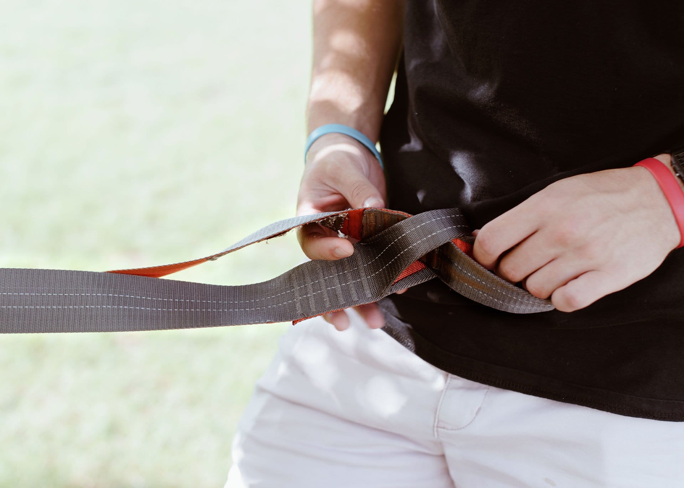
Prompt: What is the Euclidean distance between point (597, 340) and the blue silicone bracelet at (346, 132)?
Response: roughly 11.3 in

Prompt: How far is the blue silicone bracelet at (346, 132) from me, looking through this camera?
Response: It's 29.1 in away.

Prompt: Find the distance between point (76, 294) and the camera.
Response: It's 23.4 in away.

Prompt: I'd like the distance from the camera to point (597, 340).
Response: Depth: 24.5 in.

